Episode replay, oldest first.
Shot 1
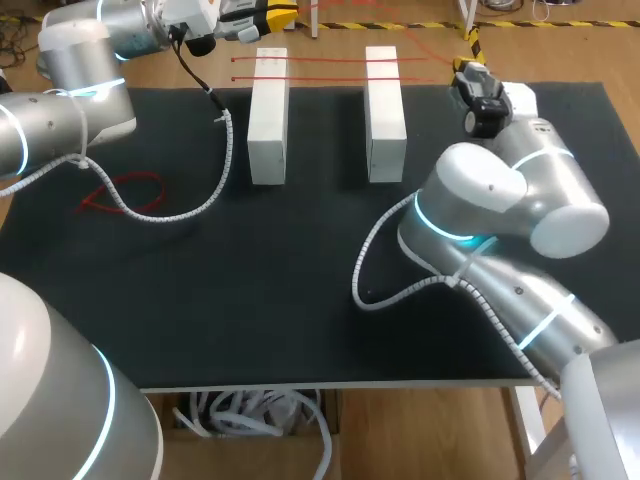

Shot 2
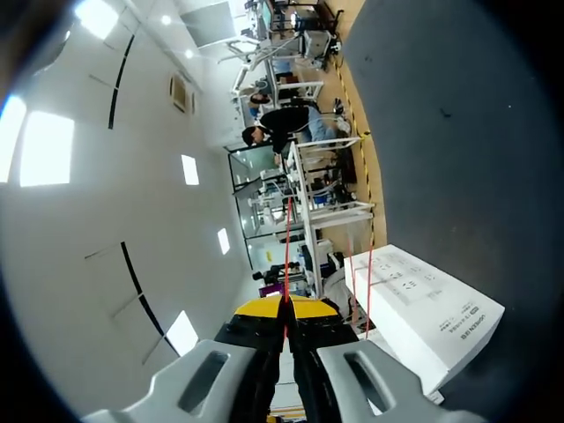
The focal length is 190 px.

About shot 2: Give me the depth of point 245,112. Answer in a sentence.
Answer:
It's 401 centimetres away.
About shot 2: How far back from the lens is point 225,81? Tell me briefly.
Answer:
Looks like 373 centimetres.
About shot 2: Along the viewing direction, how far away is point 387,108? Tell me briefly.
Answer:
25 centimetres, roughly.
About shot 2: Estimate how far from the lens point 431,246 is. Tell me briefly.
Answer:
Looks like 22 centimetres.
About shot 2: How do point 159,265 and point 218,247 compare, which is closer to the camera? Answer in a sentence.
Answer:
Point 159,265 is the nearer one.
